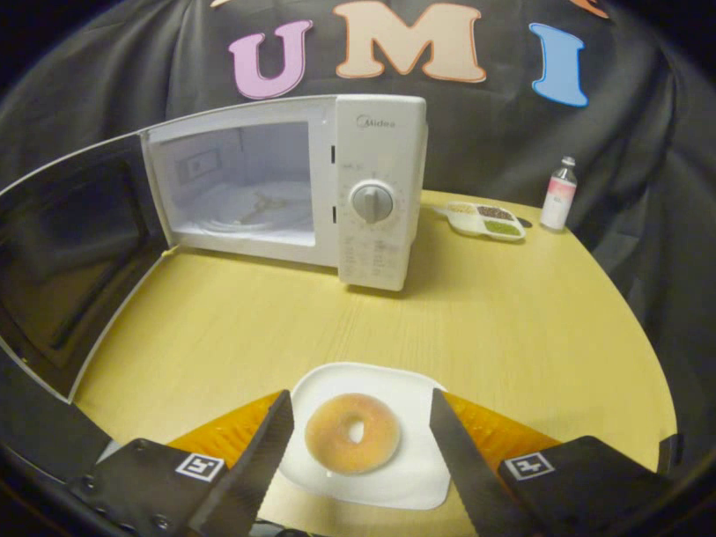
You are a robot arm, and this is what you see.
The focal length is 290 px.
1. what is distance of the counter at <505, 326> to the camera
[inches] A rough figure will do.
12 inches
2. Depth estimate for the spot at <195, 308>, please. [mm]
322 millimeters
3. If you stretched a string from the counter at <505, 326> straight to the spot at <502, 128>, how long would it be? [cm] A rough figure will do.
55 centimeters
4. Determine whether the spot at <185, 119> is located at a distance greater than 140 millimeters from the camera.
Yep
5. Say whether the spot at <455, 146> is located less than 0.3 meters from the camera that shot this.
Nope
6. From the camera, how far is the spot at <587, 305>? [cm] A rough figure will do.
32 centimeters
